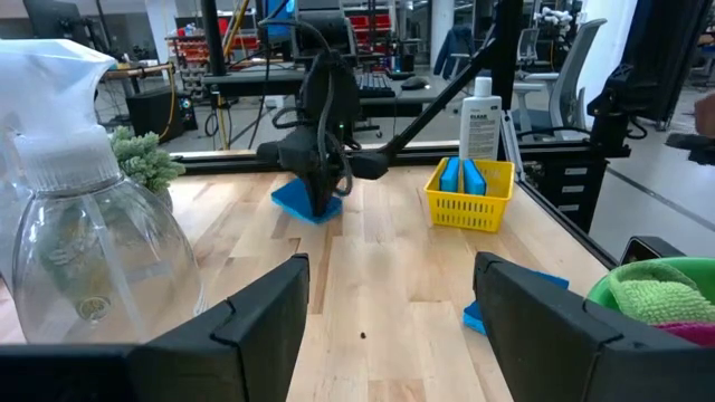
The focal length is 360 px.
How should I move, left or right, to get my gripper in line with the pink cloth at pixel (x=694, y=331)? Answer: right
Measured only along the gripper's pointing direction, how far away from the fingertips is the green cloth at pixel (x=659, y=297)? [centimetres] Answer: 2.9 cm
how much further does the gripper need to advance to be level with the pink cloth at pixel (x=694, y=331)
[centimetres] Answer: 1.7 cm
To line the tool tip up with the green bowl at pixel (x=696, y=267), do you move up or down in the image? Answer: down
